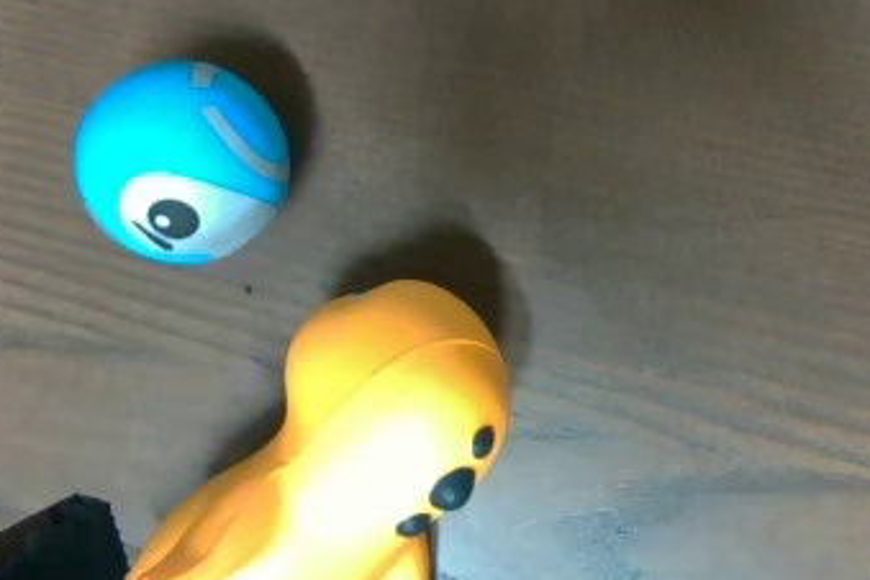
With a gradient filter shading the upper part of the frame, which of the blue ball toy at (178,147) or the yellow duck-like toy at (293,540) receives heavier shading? the blue ball toy
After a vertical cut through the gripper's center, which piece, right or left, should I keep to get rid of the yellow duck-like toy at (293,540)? right
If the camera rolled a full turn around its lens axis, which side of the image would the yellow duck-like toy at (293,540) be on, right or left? left
